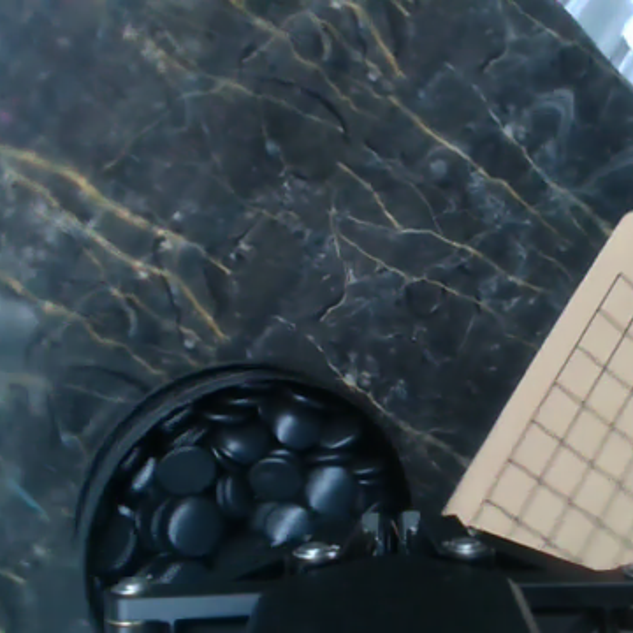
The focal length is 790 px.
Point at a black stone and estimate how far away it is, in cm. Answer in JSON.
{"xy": [185, 468], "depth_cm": 29.9}
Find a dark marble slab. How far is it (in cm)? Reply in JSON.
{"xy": [171, 185], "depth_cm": 33.2}
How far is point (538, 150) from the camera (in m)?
0.406
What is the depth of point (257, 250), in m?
0.349
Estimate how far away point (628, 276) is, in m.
0.434
